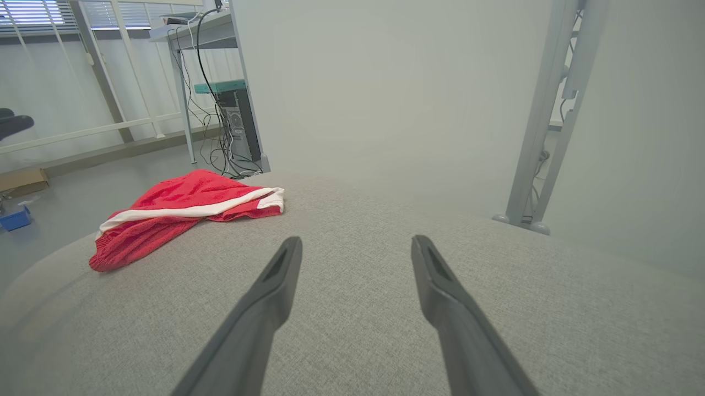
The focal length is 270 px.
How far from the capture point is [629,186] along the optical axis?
43.8 centimetres

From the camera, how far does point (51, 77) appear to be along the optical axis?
1.41 m

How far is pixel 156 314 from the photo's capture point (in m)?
0.23

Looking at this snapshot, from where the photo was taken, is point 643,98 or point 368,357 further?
point 643,98

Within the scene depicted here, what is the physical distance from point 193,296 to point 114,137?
2092mm

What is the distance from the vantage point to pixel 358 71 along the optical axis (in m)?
0.69

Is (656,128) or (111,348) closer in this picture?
(111,348)

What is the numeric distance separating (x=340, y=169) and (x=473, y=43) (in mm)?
497

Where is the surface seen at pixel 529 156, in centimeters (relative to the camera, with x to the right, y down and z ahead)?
(34.0, -12.2, 52.1)

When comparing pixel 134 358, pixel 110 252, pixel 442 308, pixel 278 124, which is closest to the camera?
pixel 442 308

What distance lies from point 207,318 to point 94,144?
7.016ft

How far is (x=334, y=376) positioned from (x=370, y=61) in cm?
68.1

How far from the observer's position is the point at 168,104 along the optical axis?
1.77m

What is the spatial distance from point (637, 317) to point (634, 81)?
1.322 feet

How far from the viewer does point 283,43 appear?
0.82 meters

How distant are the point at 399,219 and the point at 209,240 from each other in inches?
9.10

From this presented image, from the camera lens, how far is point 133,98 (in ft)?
5.46

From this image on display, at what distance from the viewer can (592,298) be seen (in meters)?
0.21

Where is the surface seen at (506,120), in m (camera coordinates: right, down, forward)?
(0.293, -0.190, 0.516)

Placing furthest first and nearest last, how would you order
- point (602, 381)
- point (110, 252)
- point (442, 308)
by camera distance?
point (110, 252), point (602, 381), point (442, 308)

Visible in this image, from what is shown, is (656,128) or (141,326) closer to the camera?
(141,326)

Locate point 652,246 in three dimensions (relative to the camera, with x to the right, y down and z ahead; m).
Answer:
(0.517, 0.046, 0.447)

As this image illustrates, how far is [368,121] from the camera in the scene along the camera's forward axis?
2.393 feet
